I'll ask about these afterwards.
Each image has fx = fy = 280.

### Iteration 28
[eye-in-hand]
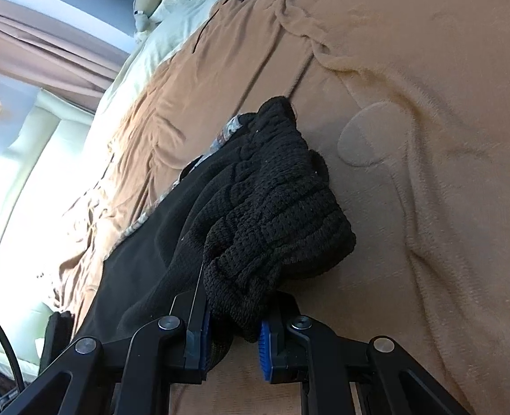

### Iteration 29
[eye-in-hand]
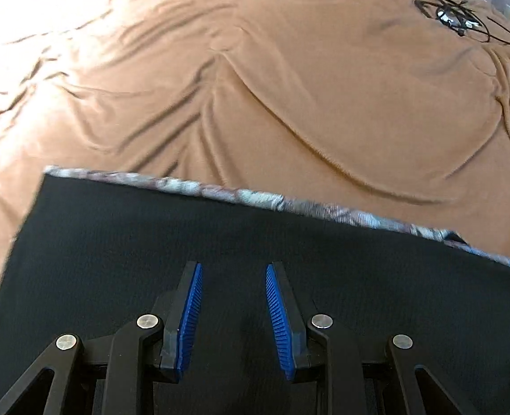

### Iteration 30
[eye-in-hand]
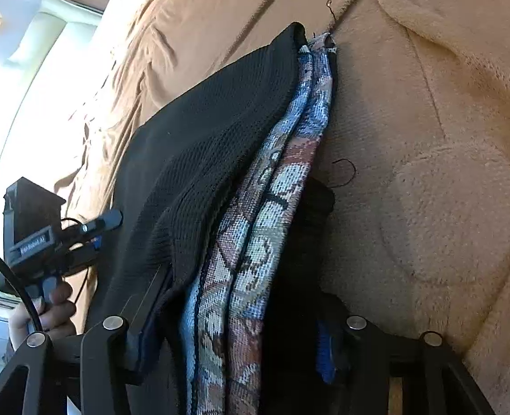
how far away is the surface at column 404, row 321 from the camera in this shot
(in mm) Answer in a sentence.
The distance from the camera to the surface at column 404, row 321 comes out to 94 millimeters.

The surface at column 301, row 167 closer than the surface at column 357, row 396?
No

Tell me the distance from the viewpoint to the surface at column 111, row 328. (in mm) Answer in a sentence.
Measured from the camera, the surface at column 111, row 328 is 71 millimeters away.

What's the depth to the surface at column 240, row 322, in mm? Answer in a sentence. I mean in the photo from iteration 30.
From the lens, the surface at column 240, row 322 is about 80 millimeters away.

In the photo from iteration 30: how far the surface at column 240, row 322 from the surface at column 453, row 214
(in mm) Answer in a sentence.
The 3D distance between the surface at column 240, row 322 and the surface at column 453, row 214 comes to 86 millimeters.

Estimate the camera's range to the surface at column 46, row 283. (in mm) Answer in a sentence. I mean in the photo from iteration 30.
The distance from the camera to the surface at column 46, row 283 is 207 millimeters.

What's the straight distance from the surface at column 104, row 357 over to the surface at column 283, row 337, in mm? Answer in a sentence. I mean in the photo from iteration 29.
Measured point to point, the surface at column 104, row 357 and the surface at column 283, row 337 are 53 millimeters apart.

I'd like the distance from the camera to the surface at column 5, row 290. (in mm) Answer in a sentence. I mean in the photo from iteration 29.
From where the picture was taken, the surface at column 5, row 290 is about 159 millimeters away.

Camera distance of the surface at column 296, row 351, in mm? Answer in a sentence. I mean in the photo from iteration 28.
Seen from the camera, the surface at column 296, row 351 lies at a depth of 73 millimeters.

